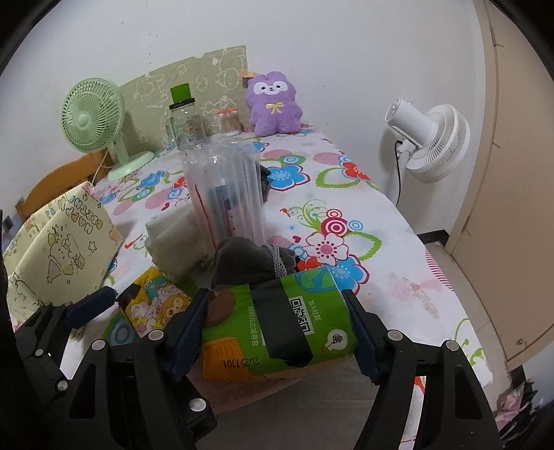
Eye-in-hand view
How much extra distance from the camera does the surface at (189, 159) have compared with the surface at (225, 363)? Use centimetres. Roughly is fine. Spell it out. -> four centimetres
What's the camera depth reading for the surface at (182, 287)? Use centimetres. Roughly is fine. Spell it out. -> seventeen centimetres
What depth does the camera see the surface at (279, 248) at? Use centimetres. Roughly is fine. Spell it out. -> fourteen centimetres
